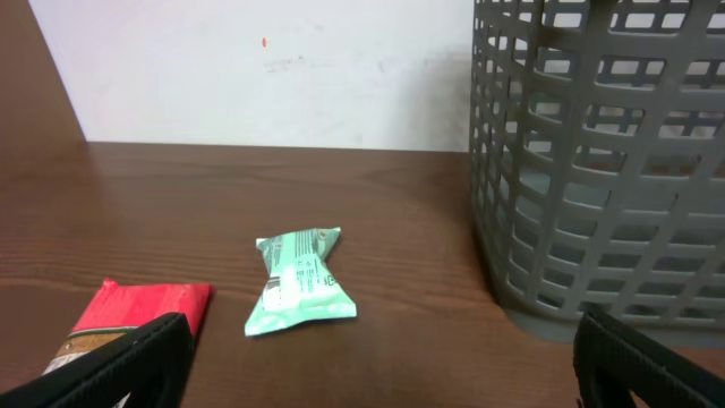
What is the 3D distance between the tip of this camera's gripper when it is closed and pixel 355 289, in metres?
0.259

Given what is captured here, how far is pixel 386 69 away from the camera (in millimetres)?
569

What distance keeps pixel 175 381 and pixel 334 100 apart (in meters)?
0.566

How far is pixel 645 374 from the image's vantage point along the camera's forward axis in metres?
0.061

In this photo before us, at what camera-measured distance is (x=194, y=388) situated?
0.085m

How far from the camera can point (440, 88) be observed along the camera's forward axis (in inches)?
22.69

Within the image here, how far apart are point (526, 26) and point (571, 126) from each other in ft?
0.200

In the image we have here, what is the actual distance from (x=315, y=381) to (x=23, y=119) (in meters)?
0.631

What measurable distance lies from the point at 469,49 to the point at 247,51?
0.340 meters

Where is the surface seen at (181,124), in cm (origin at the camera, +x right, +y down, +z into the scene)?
(-32.4, -14.3, 65.1)

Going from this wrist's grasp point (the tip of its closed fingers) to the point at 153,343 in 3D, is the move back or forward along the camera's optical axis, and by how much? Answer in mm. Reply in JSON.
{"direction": "back", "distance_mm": 22}

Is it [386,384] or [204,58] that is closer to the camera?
[386,384]

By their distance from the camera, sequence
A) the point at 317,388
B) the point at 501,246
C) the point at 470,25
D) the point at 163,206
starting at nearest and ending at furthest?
the point at 317,388
the point at 501,246
the point at 163,206
the point at 470,25

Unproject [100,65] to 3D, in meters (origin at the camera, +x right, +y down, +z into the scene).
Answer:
(-0.440, -0.233, 0.607)

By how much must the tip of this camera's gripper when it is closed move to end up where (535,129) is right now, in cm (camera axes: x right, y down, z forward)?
(10.0, -7.7, 11.8)

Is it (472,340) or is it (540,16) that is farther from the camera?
(472,340)

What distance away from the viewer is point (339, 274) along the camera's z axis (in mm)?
368

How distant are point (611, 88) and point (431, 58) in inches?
16.31

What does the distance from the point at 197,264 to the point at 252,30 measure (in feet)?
1.216

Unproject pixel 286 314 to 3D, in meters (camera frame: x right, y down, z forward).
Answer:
(-0.063, 0.088, 0.294)

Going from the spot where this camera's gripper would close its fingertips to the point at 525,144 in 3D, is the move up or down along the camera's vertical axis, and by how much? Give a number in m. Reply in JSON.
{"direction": "up", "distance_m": 0.071}

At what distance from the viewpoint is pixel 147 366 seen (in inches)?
2.64

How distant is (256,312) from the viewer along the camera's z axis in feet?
0.974

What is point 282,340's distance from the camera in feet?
0.984

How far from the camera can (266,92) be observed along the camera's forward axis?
606 millimetres

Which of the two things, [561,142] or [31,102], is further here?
[31,102]

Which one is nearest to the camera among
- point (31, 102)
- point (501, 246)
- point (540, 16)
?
point (540, 16)
